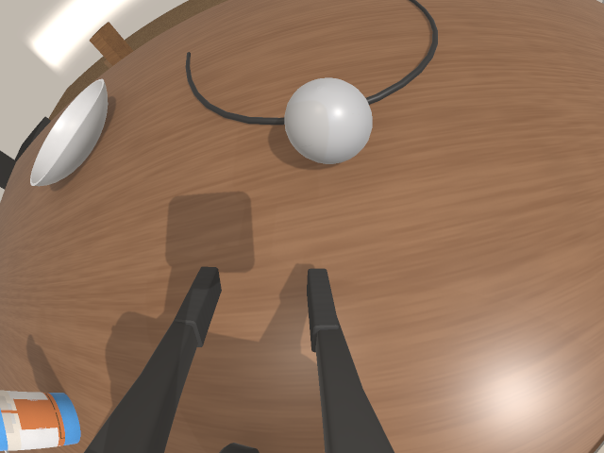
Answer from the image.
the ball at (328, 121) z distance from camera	9.4 centimeters
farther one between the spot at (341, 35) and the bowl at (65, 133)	the bowl at (65, 133)
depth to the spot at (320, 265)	11.0 centimeters
